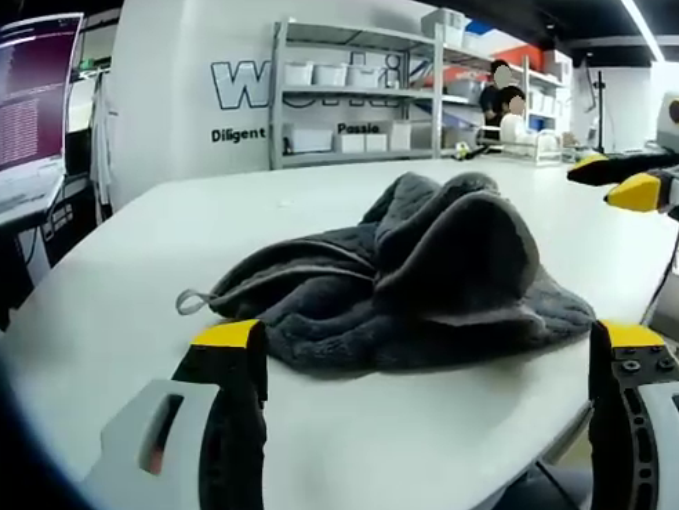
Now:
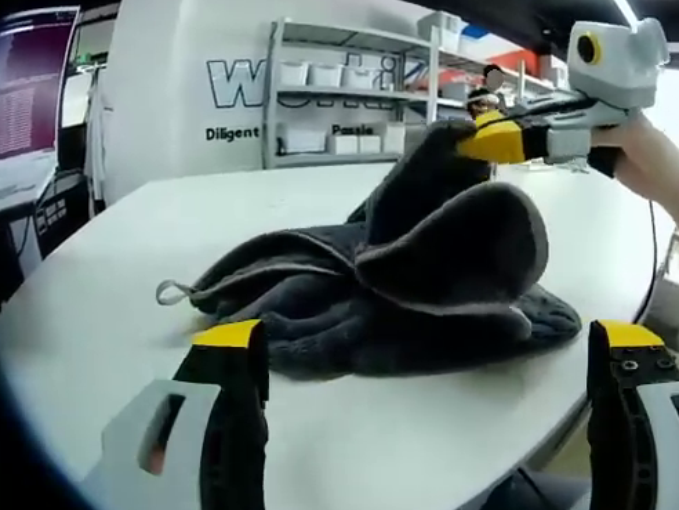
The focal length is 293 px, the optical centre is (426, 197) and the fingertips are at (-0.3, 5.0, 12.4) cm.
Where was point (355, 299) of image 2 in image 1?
[377, 298]
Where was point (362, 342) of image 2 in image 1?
[387, 340]
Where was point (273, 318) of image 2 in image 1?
[298, 320]
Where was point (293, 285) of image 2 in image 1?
[315, 287]
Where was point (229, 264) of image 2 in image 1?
[248, 268]
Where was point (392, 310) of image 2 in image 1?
[413, 307]
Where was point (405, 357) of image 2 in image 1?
[428, 353]
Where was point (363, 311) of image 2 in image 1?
[386, 310]
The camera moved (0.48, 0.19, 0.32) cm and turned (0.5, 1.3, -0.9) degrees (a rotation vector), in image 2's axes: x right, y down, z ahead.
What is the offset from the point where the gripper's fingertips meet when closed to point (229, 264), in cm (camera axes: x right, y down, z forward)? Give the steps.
Same point in image 1: (248, 268)
Lens distortion: too large to triangulate
Depth ≈ 19.8 cm
Right of the camera ≈ -16.2 cm
Down from the camera ≈ 5.5 cm
From the fingertips = (right, down, depth) − fingertips = (-16.2, 5.5, 19.8) − (-0.3, 5.0, 12.4) = (-15.9, 0.5, 7.4) cm
If I closed now, would that point be between the fingertips? no
